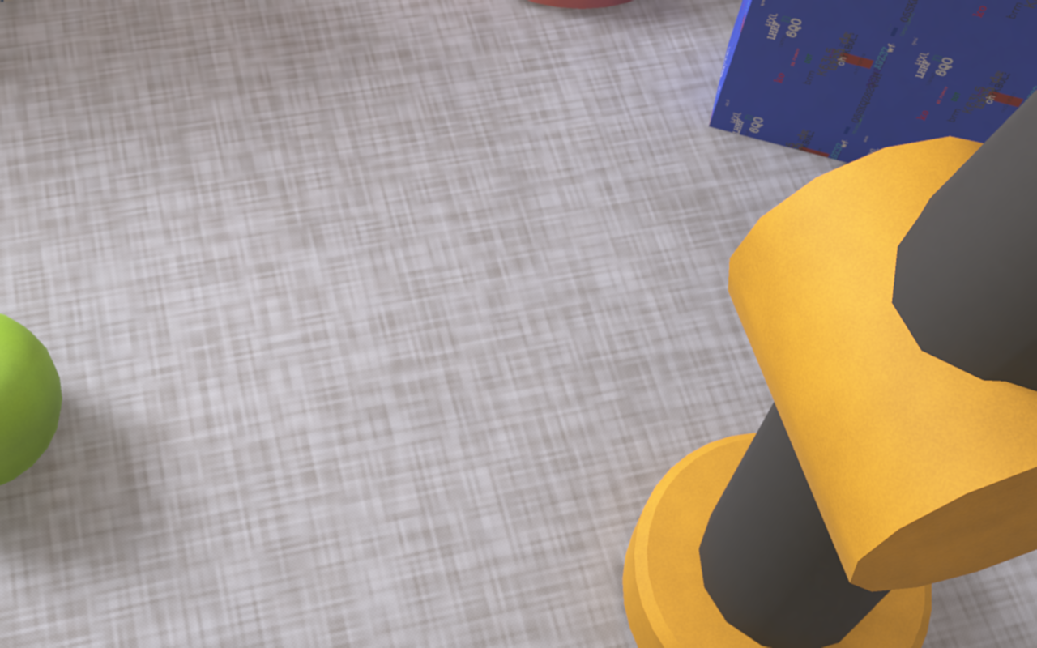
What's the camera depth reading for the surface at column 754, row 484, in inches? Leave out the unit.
16.8
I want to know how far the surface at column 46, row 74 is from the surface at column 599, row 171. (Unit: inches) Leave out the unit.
10.2
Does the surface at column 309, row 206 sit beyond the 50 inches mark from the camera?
Nope.
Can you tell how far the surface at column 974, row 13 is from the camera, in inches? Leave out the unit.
21.6
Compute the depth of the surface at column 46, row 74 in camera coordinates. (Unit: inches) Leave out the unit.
24.6
